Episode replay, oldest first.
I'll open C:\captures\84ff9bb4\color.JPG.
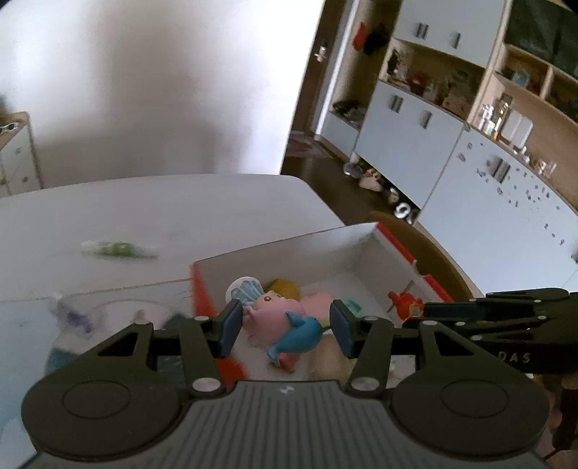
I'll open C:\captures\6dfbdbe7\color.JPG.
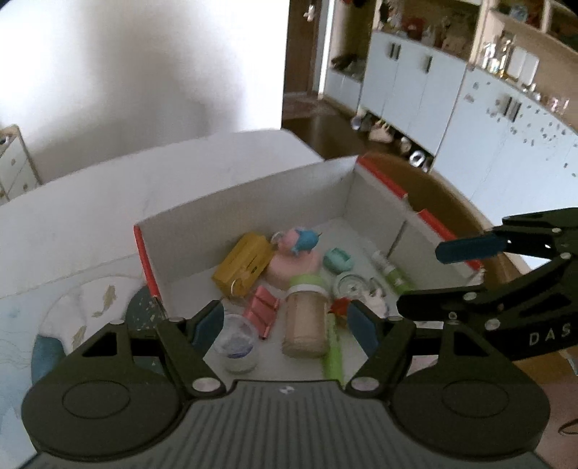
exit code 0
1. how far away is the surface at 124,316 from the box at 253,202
20.5 centimetres
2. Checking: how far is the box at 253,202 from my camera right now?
29.8 centimetres
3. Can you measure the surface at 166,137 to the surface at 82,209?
84.1 centimetres
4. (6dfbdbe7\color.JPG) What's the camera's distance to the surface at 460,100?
131.6 centimetres
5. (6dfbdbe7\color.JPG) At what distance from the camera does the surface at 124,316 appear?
26.5 centimetres
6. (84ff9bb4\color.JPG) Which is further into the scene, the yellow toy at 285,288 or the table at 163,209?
the table
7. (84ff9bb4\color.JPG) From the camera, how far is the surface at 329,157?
277.6 centimetres
